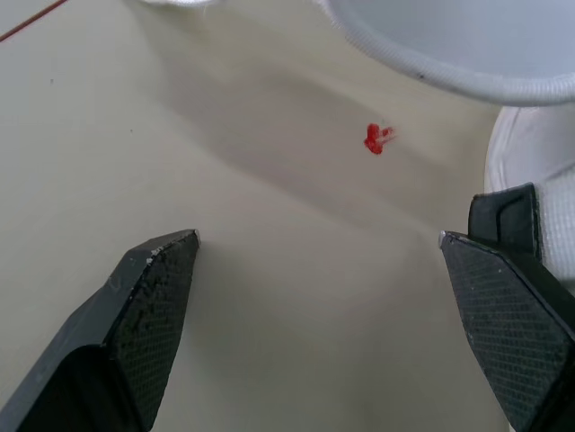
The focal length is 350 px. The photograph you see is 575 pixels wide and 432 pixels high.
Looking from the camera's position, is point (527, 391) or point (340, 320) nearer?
point (527, 391)

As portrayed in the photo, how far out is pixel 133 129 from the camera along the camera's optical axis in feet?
0.39

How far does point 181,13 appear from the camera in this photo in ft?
0.48

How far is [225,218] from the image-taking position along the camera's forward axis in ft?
0.36

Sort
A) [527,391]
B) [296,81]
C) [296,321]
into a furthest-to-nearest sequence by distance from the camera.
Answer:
[296,81] → [296,321] → [527,391]

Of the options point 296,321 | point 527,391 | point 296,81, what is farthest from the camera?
point 296,81

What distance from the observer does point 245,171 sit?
11.7cm

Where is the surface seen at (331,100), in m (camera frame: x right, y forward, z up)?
(0.016, 0.134, 0.044)

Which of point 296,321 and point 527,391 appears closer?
point 527,391

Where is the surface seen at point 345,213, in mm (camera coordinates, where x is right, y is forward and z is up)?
(19, 115, 1)

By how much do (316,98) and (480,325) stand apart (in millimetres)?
94

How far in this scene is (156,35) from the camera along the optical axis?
5.50 inches

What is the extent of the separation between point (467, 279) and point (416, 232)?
3.1 centimetres

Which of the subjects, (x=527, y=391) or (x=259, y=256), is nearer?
(x=527, y=391)

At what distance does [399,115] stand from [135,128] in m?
0.10

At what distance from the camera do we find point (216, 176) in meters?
0.11

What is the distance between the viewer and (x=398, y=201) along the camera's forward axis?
0.12m

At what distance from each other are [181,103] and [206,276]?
0.07 metres

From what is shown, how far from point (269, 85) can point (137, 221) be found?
7.0 centimetres

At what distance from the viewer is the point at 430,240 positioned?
0.374 ft

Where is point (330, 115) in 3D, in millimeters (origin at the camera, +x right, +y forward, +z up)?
(16, 132, 38)

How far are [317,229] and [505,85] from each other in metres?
0.06

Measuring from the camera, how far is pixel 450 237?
95mm
